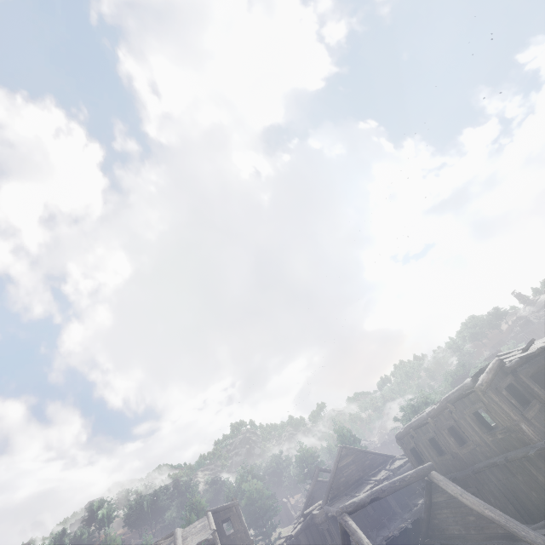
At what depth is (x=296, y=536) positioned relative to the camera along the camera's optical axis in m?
24.6

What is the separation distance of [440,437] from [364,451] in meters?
13.7

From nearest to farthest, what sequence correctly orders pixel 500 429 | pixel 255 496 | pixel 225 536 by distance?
pixel 500 429 < pixel 225 536 < pixel 255 496

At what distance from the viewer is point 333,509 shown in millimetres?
21344

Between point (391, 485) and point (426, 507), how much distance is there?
2792 mm

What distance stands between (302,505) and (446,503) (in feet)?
85.1

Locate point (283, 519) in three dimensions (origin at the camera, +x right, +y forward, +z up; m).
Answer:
(2.48, 58.72, -53.12)

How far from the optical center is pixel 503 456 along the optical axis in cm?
1217

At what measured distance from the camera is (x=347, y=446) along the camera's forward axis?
26453 mm

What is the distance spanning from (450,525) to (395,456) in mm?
15525

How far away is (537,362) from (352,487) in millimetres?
18890

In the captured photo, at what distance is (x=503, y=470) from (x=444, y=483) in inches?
108

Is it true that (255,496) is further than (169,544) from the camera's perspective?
Yes

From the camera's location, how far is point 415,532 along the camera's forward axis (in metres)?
14.4

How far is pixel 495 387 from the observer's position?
12.6m

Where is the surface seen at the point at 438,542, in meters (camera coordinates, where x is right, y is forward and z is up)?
(8.12, 13.35, -13.21)

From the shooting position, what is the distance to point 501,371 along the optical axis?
1316cm

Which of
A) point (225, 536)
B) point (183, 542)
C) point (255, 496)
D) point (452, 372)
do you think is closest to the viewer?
point (183, 542)

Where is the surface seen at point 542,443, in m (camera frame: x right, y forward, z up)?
(10.57, 10.69, -6.70)

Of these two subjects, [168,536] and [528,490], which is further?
[168,536]

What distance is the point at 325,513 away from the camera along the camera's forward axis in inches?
881

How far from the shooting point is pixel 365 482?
23.8 meters

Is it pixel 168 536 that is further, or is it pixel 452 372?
pixel 452 372
